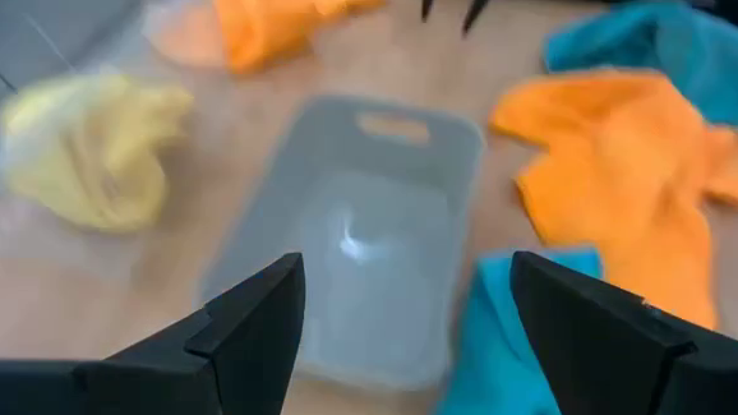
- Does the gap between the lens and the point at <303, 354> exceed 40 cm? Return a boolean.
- false
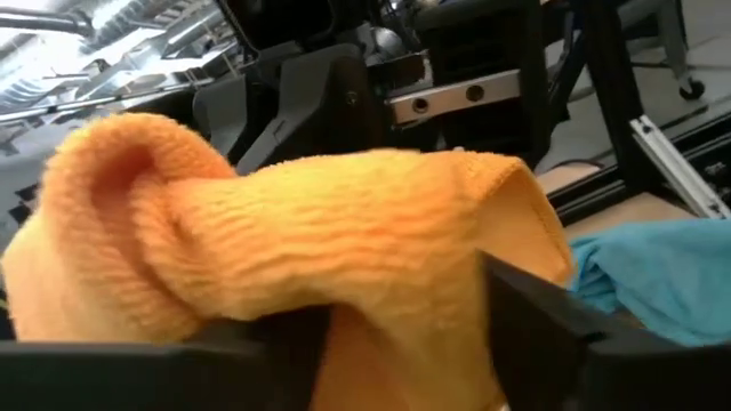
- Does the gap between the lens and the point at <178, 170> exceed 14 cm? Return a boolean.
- false
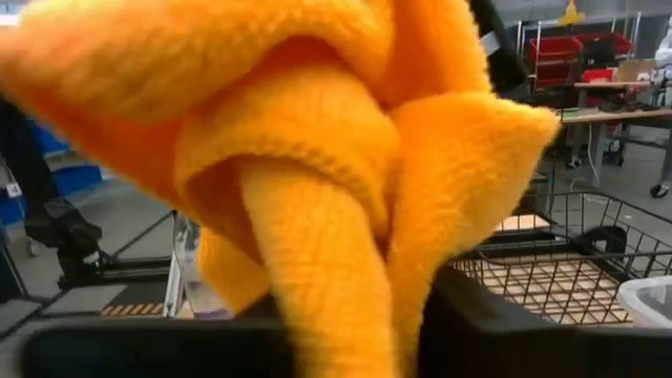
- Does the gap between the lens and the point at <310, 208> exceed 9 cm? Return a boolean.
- false
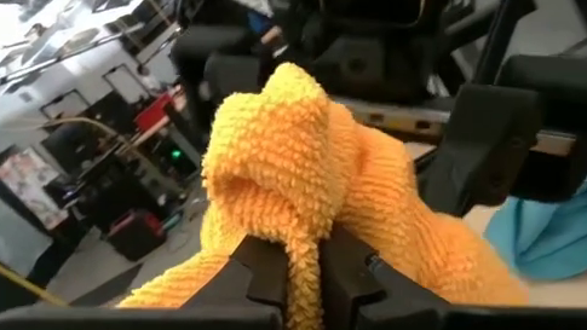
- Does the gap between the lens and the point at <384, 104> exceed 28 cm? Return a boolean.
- false
